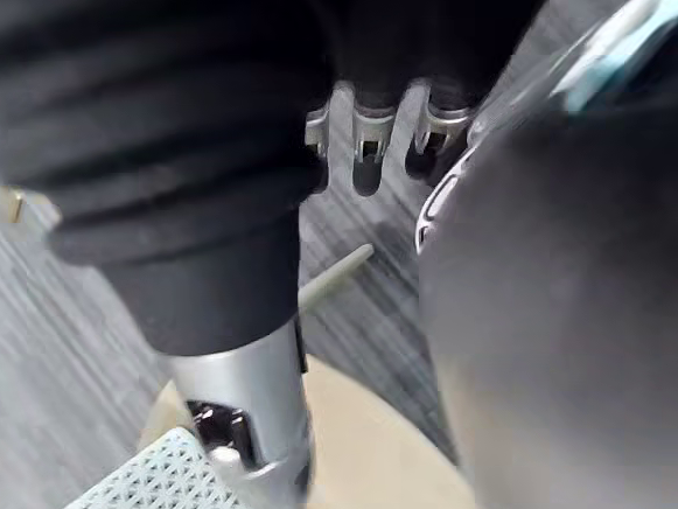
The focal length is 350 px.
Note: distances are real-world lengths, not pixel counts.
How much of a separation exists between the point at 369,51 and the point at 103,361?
118.5cm

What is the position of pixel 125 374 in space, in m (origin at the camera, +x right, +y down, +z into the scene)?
(-0.604, 0.338, 0.947)

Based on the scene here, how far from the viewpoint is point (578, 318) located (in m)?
0.099

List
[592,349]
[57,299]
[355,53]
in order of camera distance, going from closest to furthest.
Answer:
[355,53] < [592,349] < [57,299]

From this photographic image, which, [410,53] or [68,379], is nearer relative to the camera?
[410,53]

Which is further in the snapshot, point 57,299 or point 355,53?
point 57,299

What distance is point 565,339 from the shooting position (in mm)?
100

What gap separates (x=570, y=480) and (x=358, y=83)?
0.291 feet

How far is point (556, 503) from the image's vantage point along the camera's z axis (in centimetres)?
6.6

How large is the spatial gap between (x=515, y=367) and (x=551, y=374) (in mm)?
11

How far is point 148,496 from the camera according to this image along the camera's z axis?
24.0cm

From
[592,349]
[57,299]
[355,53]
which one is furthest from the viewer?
[57,299]

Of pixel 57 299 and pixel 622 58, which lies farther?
pixel 57 299

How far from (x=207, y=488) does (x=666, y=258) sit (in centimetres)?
31.4

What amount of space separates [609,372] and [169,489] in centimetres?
29.2

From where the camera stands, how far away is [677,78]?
83mm

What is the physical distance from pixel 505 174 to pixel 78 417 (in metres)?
1.435

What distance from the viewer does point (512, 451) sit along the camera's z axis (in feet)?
0.255

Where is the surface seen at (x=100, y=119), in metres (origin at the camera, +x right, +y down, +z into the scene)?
(-0.030, -0.017, 0.043)

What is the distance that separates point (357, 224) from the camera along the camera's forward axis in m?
0.658

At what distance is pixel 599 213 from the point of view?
0.076 meters

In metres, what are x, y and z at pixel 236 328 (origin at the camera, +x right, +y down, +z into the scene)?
(-0.018, 0.013, 0.059)

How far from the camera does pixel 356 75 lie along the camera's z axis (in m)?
0.077
